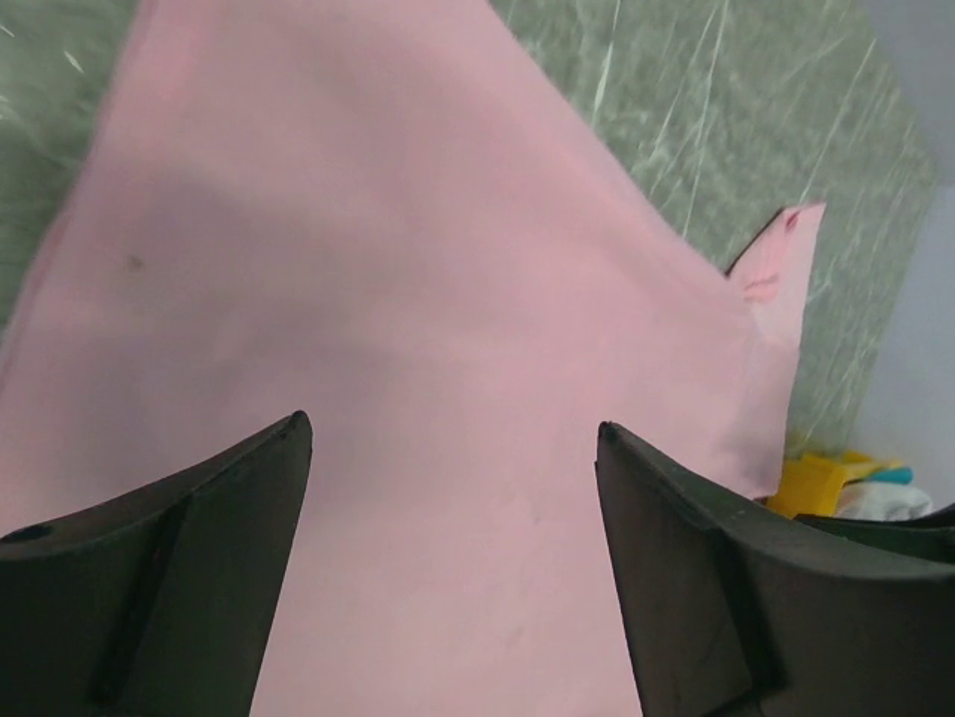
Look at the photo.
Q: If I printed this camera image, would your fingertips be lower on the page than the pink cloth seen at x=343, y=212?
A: Yes.
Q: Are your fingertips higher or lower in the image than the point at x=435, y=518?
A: In the image, the fingertips appear higher than the point at x=435, y=518.
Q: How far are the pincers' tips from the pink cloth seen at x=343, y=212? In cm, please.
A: About 11.1cm straight-line.
